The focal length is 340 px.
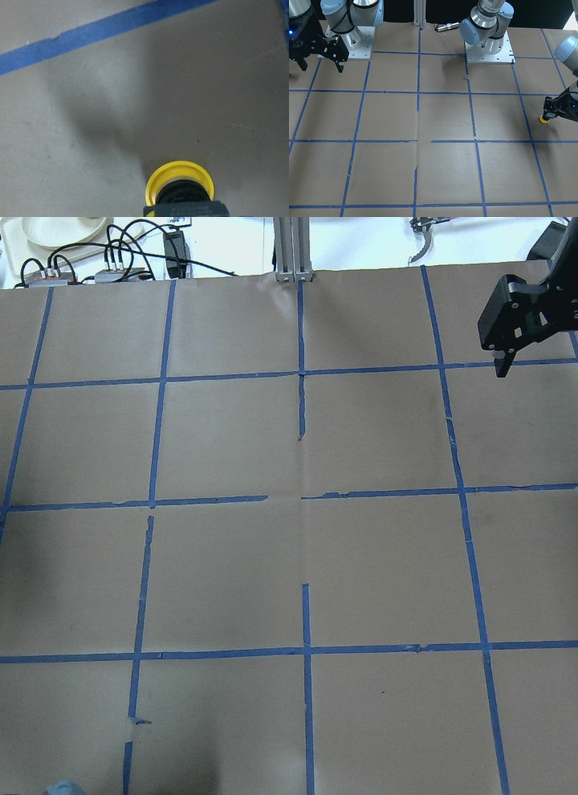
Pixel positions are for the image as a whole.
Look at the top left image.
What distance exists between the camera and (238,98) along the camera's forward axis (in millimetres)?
186

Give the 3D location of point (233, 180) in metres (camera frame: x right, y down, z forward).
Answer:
(0.052, 0.042, 0.197)

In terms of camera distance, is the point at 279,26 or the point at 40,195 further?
the point at 40,195

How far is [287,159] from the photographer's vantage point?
19.3 cm

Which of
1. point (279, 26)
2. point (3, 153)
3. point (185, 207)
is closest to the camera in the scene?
point (185, 207)

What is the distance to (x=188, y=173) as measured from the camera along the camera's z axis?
19.2 cm

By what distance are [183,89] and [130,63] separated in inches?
1.26

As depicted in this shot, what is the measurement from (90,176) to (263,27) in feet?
0.41

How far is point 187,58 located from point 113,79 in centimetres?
4.1

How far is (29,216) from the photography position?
0.677 feet

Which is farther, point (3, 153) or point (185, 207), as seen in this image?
point (3, 153)

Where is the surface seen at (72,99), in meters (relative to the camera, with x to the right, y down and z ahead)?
(-0.039, -0.005, 0.190)

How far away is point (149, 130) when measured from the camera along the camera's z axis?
0.631 feet

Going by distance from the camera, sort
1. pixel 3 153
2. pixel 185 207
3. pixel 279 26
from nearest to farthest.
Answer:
pixel 185 207, pixel 279 26, pixel 3 153

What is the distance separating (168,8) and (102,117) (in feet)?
0.22

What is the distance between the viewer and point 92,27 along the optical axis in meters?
0.18

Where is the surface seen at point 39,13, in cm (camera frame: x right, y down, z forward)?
(-5.3, -4.9, 18.1)

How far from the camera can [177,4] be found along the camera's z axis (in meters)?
0.18

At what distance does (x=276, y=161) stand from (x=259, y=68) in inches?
2.17

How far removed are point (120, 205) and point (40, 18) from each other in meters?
0.11

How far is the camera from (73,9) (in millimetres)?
180

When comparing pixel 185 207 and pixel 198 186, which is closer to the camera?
pixel 185 207

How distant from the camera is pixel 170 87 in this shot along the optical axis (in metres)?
0.19
